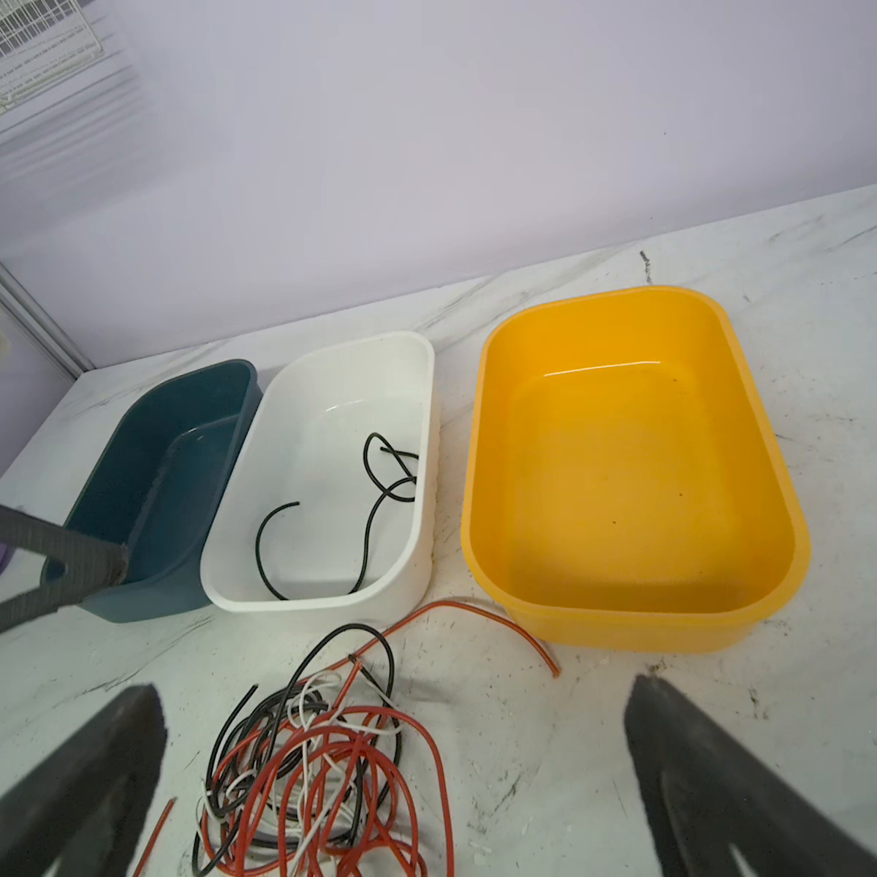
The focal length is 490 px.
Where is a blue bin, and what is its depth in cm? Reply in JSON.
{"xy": [151, 495], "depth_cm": 51.7}
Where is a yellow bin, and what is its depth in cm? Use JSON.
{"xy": [633, 528], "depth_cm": 31.8}
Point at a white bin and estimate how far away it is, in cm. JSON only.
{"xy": [356, 388], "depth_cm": 48.3}
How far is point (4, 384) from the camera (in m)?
0.736
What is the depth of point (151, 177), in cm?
59.4
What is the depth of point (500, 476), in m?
0.357
